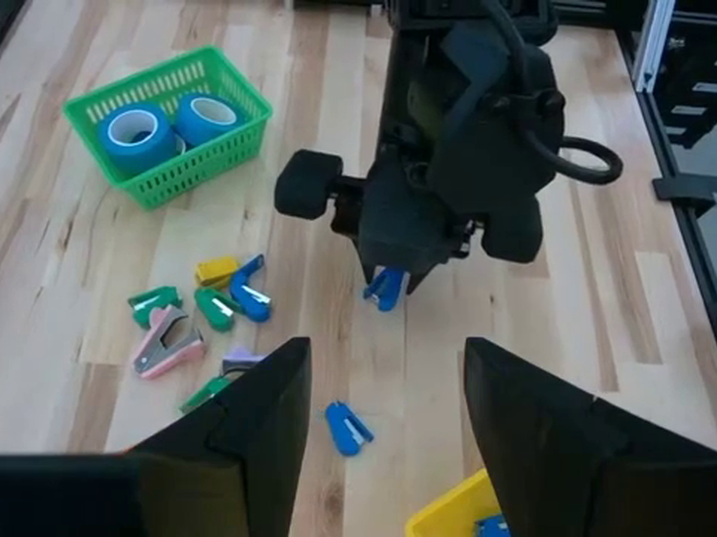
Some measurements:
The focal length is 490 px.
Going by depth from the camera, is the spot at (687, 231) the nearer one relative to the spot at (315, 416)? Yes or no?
No
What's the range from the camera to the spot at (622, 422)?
2.7 inches
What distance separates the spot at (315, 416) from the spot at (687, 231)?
15.9 inches
